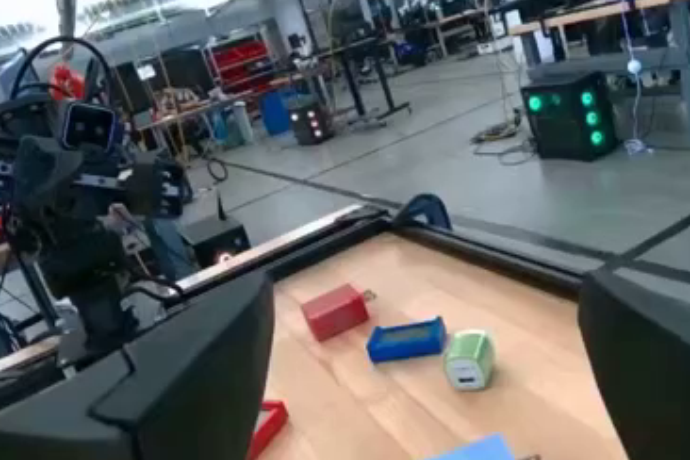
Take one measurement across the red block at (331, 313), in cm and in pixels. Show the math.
Actual size: about 5.5 cm
Endpoints: (309, 324), (362, 299)
Size in pixels = sqrt((362 - 309)^2 + (324 - 299)^2) = 59 px
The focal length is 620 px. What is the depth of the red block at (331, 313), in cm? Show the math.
Distance from the camera = focal length * actual size / size in pixels = 620 * 5.5 / 59 = 57.8 cm
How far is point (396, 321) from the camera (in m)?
0.574
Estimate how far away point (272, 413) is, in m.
0.466
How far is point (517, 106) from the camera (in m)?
5.017
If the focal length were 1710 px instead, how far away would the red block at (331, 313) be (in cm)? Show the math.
Distance from the camera = focal length * actual size / size in pixels = 1710 * 5.5 / 59 = 159.4 cm
